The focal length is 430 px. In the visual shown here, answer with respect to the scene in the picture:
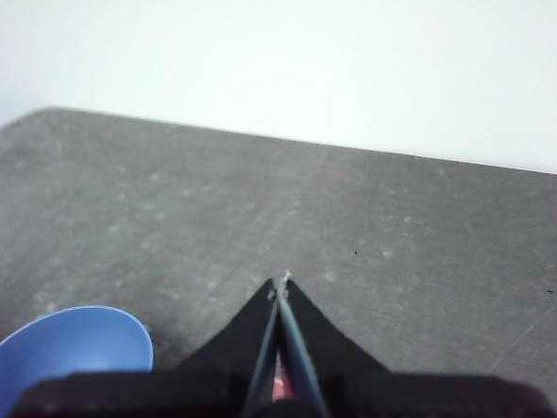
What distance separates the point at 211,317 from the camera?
48.4 cm

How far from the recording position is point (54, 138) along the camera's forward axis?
0.87 metres

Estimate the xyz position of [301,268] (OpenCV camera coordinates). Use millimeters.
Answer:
(29, 76, 544)

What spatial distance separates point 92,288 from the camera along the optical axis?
52.4 centimetres

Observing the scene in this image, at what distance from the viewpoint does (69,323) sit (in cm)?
40.3

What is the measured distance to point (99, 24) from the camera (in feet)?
2.75

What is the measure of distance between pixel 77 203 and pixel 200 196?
0.635 ft

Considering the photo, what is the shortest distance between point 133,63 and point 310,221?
1.708 feet

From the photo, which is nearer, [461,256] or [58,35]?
[461,256]

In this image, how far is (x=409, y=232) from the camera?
23.37 inches

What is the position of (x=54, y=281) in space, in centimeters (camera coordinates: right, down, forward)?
(-28.0, 9.1, 53.7)

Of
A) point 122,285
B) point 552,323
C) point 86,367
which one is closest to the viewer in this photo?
point 86,367

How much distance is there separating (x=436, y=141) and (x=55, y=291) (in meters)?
0.63

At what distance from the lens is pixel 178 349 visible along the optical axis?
450mm

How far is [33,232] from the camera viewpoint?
2.037 ft

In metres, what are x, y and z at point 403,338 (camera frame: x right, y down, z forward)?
(0.132, 0.137, 0.453)

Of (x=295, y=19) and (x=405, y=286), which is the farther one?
(x=295, y=19)

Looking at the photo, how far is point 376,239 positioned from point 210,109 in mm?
462

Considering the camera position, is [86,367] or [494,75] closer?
[86,367]

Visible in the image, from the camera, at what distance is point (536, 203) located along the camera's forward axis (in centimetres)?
63.8

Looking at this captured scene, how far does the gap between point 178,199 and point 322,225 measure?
23.5cm

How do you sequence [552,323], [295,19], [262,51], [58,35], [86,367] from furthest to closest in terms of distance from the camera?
[58,35]
[262,51]
[295,19]
[552,323]
[86,367]

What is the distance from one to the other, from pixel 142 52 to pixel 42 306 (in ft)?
1.78
